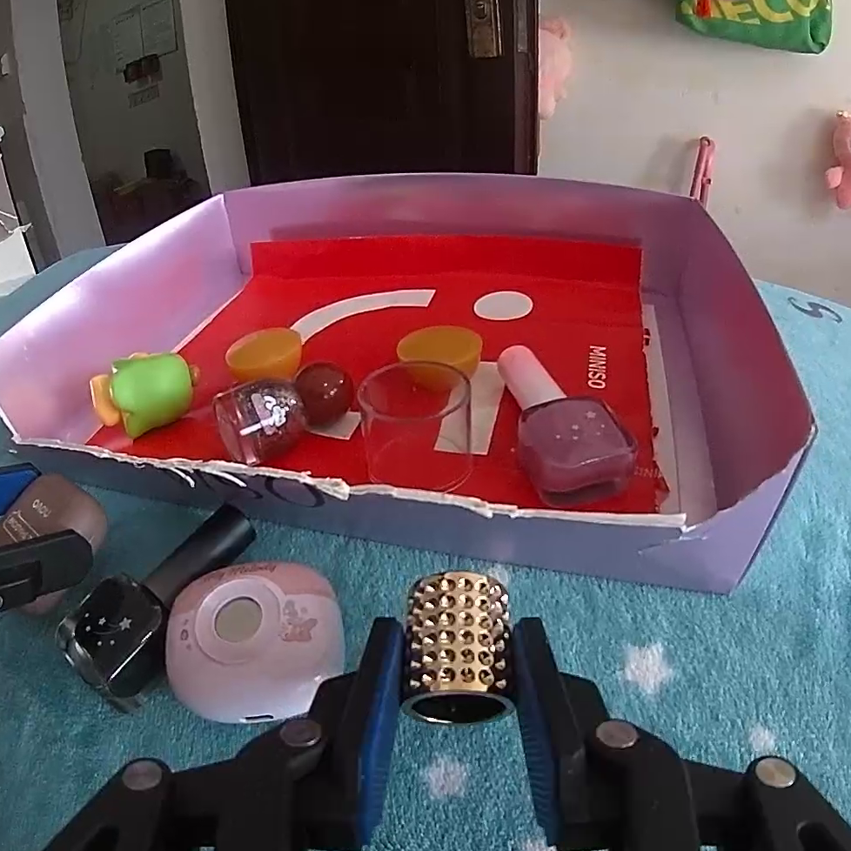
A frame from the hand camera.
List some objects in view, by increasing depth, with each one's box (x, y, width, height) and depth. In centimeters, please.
pink white round device: [166, 563, 178, 159], 12.2 cm
pink nail polish bottle: [498, 345, 139, 162], 16.8 cm
green toy: [90, 353, 110, 86], 19.3 cm
orange plastic cup: [397, 325, 85, 65], 22.2 cm
orange plastic cup: [225, 327, 77, 56], 22.8 cm
pink plush toy: [538, 17, 35, 102], 81.0 cm

